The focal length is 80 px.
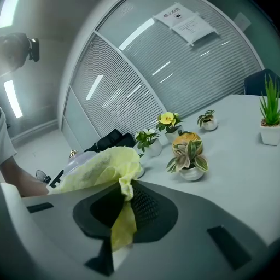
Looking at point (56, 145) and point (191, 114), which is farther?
point (56, 145)

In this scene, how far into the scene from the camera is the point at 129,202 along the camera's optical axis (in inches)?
3.73

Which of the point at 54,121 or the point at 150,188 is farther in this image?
the point at 54,121

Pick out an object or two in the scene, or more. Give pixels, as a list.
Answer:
- yellow cloth (98,167)

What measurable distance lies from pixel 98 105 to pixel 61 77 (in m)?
1.588

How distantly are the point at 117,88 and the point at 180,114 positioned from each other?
739 millimetres

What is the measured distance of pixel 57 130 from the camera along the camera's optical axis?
2.289 meters

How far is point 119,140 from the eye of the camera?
3.275 feet

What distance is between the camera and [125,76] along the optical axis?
2.438 feet

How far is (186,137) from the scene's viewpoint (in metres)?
0.241

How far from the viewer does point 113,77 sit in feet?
2.605

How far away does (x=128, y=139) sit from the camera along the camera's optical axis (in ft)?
3.062

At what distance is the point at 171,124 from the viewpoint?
32.4 cm

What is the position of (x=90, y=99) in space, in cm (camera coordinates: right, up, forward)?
(-76.4, 65.5, 107.4)

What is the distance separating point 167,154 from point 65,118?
2724mm

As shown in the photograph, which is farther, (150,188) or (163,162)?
(163,162)

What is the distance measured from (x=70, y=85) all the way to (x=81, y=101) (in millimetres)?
535

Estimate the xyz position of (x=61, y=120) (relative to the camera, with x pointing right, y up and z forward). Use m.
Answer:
(-2.519, 0.645, 1.918)
